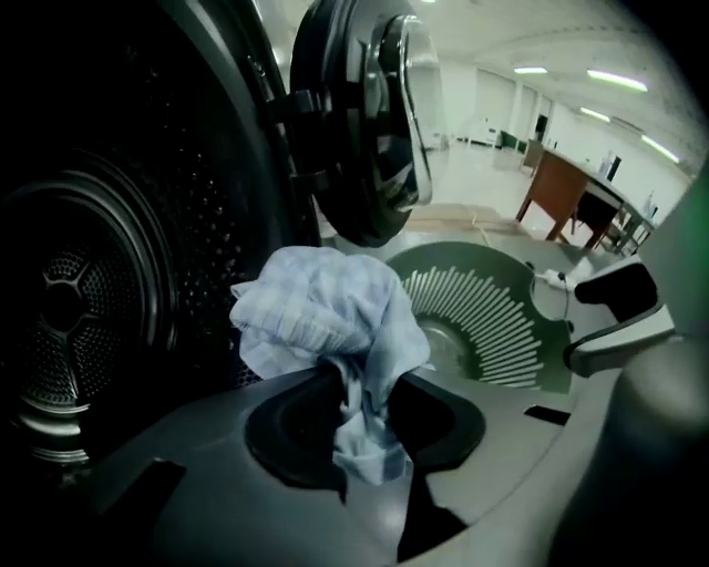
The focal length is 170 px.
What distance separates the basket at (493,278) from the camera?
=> Around 27.3 cm
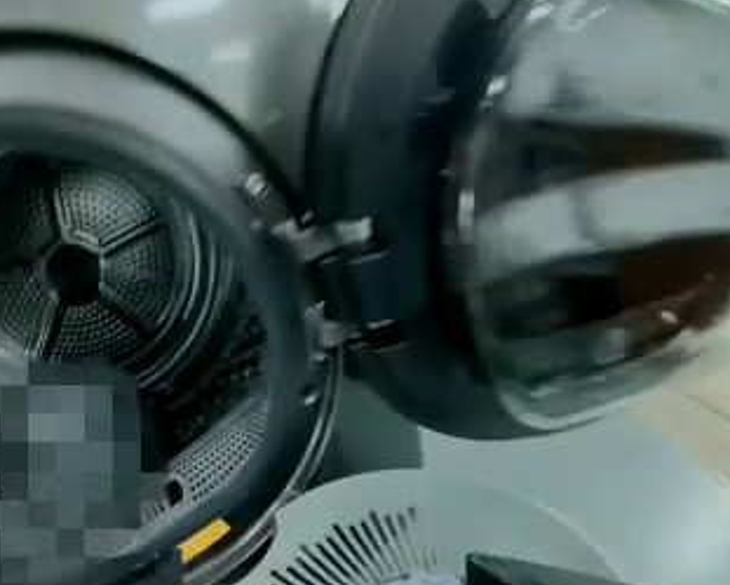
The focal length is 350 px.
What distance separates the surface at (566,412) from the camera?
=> Around 22.7 cm
